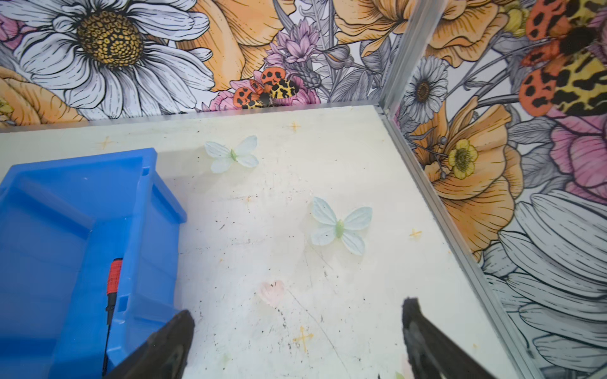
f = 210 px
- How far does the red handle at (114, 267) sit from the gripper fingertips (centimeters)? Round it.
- about 31 centimeters
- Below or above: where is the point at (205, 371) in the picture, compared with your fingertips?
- below
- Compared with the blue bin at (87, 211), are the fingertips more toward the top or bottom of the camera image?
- bottom
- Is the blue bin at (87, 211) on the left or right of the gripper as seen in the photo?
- left
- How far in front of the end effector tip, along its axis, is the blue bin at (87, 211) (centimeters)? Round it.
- about 21 centimeters
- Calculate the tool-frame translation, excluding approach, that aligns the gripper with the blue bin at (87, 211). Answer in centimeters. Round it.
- left: 30 centimeters; down: 6 centimeters
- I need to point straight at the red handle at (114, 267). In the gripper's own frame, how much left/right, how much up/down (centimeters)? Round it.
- left: 24 centimeters; down: 12 centimeters
